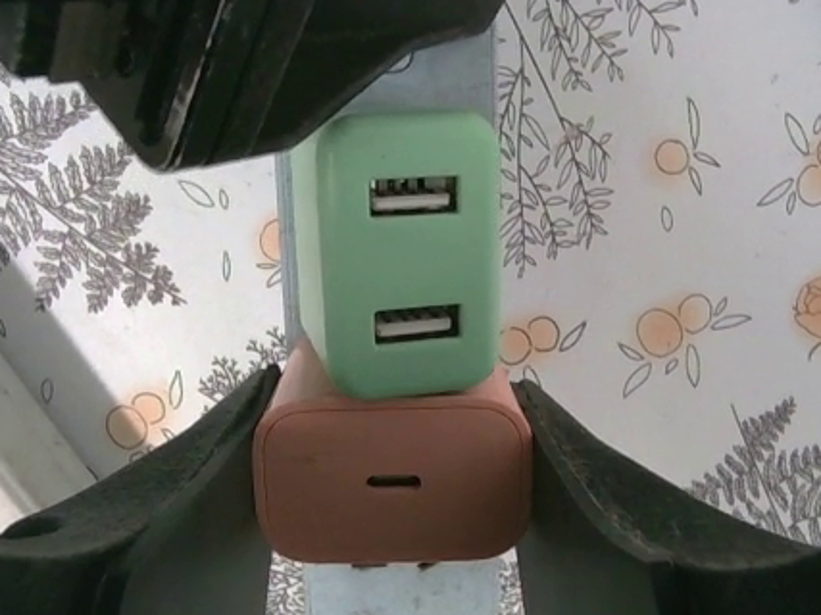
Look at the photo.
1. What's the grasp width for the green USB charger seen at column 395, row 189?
approximately 1.2 inches
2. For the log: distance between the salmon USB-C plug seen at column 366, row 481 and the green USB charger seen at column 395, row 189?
approximately 1.7 inches
